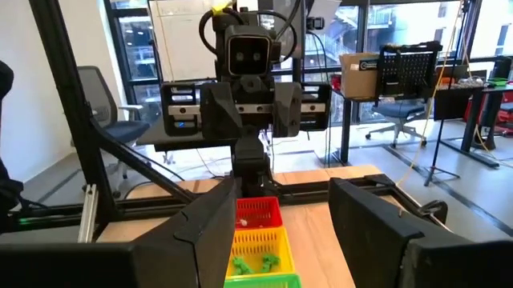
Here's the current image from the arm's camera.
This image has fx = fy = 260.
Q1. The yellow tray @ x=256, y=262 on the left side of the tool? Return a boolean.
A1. true

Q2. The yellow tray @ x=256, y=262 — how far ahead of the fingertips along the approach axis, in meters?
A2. Around 0.28m forward.

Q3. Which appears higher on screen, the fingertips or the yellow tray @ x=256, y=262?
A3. In the image, the fingertips appear higher than the yellow tray @ x=256, y=262.

